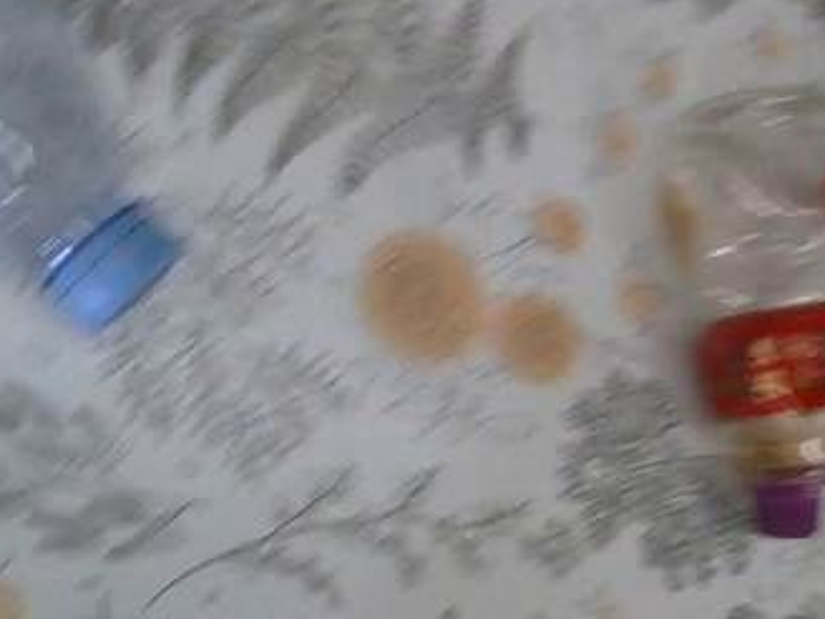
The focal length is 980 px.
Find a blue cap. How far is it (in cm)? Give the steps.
Location: (119, 260)
Opposite edges: (66, 315), (156, 224)
Size in the image = sqrt((156 - 66)**2 + (315 - 224)**2) = 128 px
Actual size ~ 2.8 cm
Distance = focal length * actual size / size in the image = 980 * 2.8 / 128 = 21.4 cm
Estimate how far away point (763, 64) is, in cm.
39.0
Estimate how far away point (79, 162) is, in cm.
25.9
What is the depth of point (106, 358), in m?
0.25
